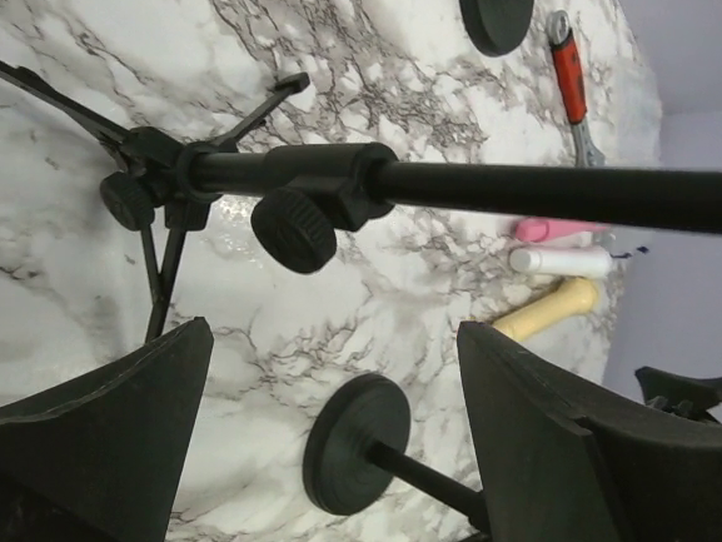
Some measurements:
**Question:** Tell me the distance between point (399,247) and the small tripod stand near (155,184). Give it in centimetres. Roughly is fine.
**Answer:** roughly 23 centimetres

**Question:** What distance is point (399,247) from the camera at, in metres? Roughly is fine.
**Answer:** I'd say 0.39 metres.

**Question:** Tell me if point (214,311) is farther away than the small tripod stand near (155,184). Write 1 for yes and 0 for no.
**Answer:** 1

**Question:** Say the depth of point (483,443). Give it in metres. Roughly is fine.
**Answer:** Around 0.12 metres.

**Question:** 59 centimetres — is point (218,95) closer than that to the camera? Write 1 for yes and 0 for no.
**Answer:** 1

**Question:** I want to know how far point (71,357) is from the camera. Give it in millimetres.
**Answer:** Somewhere near 223 millimetres.

